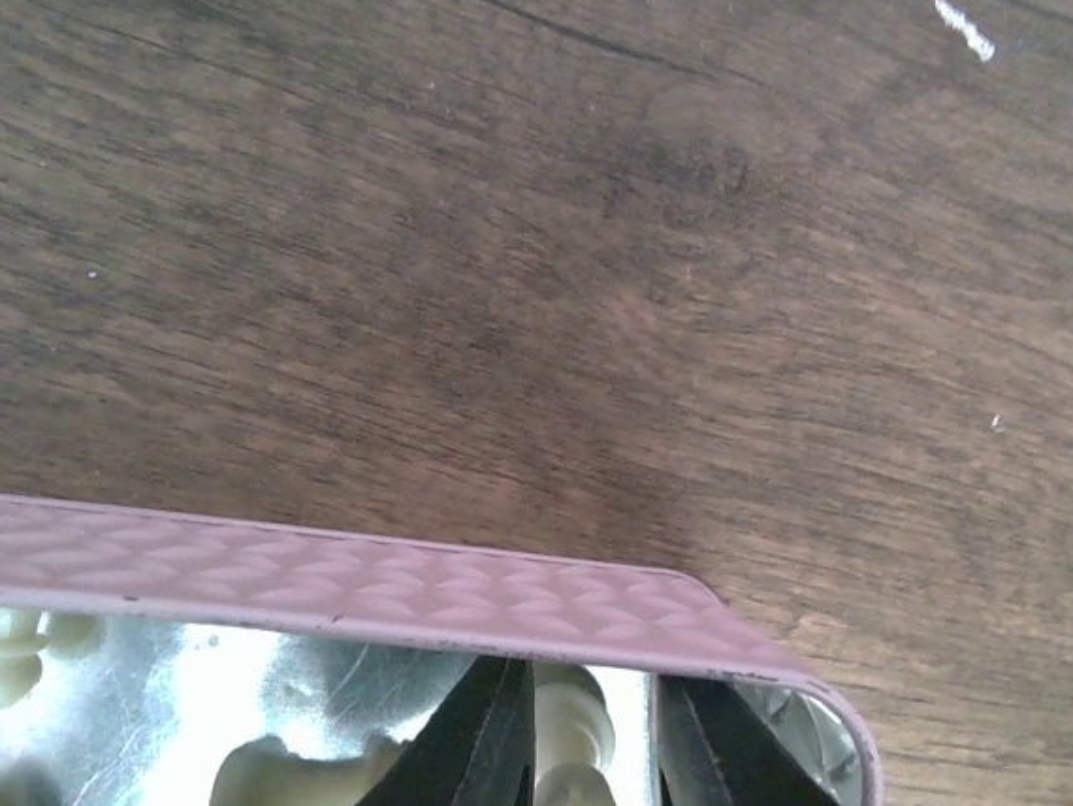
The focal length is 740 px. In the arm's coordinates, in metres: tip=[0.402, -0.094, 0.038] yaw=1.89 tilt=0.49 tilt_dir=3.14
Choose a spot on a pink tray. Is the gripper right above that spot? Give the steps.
Pink tray: at (57, 556)
Going straight down, the gripper lands at: (570, 639)
Offset right in the picture ≈ -0.060 m
Offset up in the picture ≈ 0.020 m
Picture right, in the arm's axes = (cos(yaw), sin(yaw)) = (cos(1.89), sin(1.89)) = (-0.314, 0.949)
Picture up, in the arm's axes = (-sin(yaw), cos(yaw)) = (-0.949, -0.314)
Move = offset right × picture right + offset up × picture up = -0.060 × (-0.314, 0.949) + 0.020 × (-0.949, -0.314) = (0.000, -0.063) m
Goal = tip + move = (0.402, -0.094) + (0.000, -0.063) = (0.402, -0.157) m
Distance to move = √(0.000² + (-0.063)²) = 0.063 m
Lined up (within 0.02 m)? 0.063 ≥ 0.02, so no
